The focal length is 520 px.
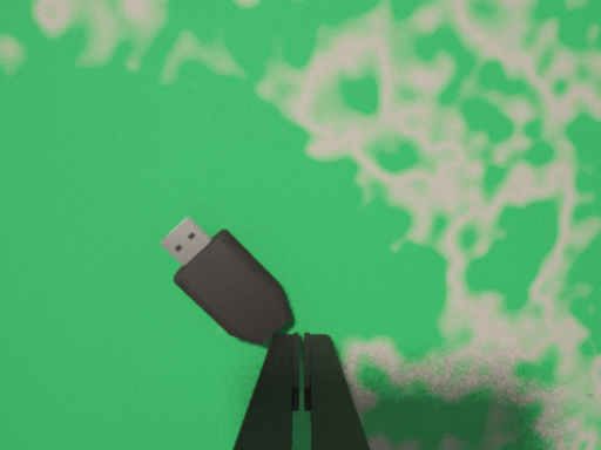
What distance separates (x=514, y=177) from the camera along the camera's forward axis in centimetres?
11.7

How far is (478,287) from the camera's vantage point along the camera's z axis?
12.0 cm

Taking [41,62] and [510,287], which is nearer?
[41,62]

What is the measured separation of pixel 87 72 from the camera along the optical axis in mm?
100

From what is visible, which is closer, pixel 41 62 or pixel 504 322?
pixel 41 62

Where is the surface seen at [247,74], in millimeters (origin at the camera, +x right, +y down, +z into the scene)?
(-11, -31, 105)

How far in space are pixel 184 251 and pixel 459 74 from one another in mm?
69

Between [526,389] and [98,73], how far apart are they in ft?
0.40

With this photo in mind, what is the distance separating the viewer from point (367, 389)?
0.12 m

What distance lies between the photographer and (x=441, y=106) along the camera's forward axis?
0.365 feet

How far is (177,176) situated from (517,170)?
75 mm

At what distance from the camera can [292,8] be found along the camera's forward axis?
10.3 cm

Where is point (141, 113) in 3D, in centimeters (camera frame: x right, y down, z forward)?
(-3.2, -2.2, 10.3)

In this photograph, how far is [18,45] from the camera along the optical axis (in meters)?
0.10

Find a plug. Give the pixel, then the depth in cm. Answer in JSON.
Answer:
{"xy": [227, 281], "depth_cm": 10.4}

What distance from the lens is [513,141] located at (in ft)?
0.38

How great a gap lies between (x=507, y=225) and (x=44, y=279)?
0.335ft
